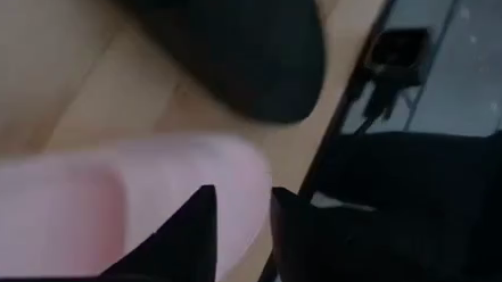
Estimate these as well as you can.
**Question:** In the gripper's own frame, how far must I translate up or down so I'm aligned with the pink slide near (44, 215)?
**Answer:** 26 mm down

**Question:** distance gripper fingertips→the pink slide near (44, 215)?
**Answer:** 92 mm

